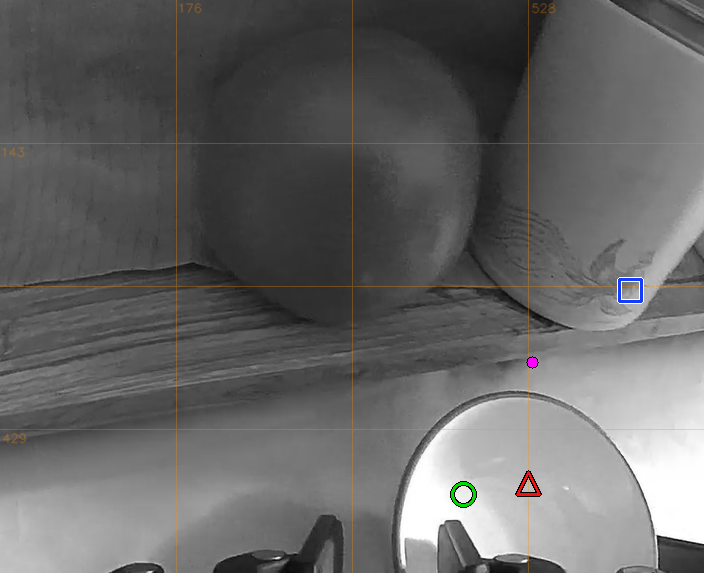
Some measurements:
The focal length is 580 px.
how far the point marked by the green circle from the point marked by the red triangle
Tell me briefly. Just about 2.1 centimeters.
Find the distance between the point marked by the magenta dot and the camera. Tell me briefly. It's 21.1 centimeters away.
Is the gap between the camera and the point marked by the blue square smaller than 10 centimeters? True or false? false
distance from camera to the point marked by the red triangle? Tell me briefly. 15.5 centimeters or so.
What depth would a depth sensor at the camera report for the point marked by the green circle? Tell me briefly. Looks like 15.0 centimeters.
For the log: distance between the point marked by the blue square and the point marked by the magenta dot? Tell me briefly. About 6.7 centimeters.
